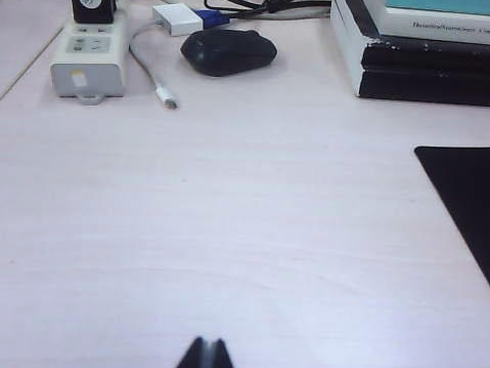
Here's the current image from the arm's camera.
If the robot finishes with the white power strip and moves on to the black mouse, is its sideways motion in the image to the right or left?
right
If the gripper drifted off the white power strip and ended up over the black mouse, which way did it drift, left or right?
right
